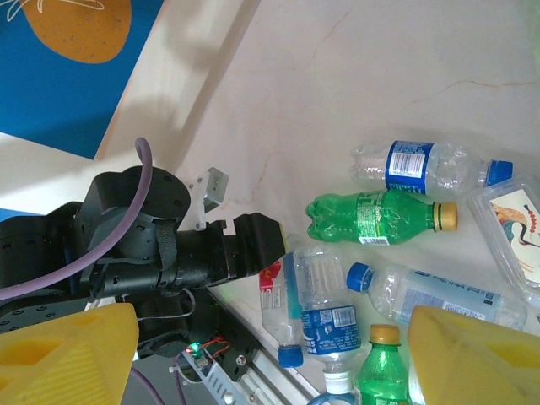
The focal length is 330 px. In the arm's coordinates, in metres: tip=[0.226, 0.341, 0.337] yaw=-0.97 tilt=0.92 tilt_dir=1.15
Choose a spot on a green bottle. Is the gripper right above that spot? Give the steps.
Green bottle: pixel (389, 217)
Where the gripper would land: (443, 303)
Error right in the picture ≈ -0.033 m
Error up in the picture ≈ 0.087 m
Picture right, in the arm's axes = (cos(yaw), sin(yaw)) = (cos(-0.97), sin(-0.97)) = (0.565, -0.825)
Picture up, in the arm's axes = (-sin(yaw), cos(yaw)) = (0.825, 0.565)
Move = error right × picture right + error up × picture up = -0.033 × (0.565, -0.825) + 0.087 × (0.825, 0.565) = (0.053, 0.076) m
New position = tip + move = (0.226, 0.341) + (0.053, 0.076) = (0.279, 0.417) m
Distance to move = √(0.053² + 0.076²) = 0.093 m
Lined up (within 0.02 m)? 0.093 ≥ 0.02, so no
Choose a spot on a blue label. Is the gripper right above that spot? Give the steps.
Blue label: pixel (331, 329)
Where the gripper would land: (443, 303)
Error right in the picture ≈ -0.104 m
Error up in the picture ≈ -0.027 m
Picture right, in the arm's axes = (cos(yaw), sin(yaw)) = (cos(-0.97), sin(-0.97)) = (0.565, -0.825)
Picture up, in the arm's axes = (-sin(yaw), cos(yaw)) = (0.825, 0.565)
Move = error right × picture right + error up × picture up = -0.104 × (0.565, -0.825) + (-0.027) × (0.825, 0.565) = (-0.081, 0.071) m
New position = tip + move = (0.226, 0.341) + (-0.081, 0.071) = (0.145, 0.412) m
Distance to move = √((-0.081)² + 0.071²) = 0.108 m
Lined up (within 0.02 m)? 0.108 ≥ 0.02, so no
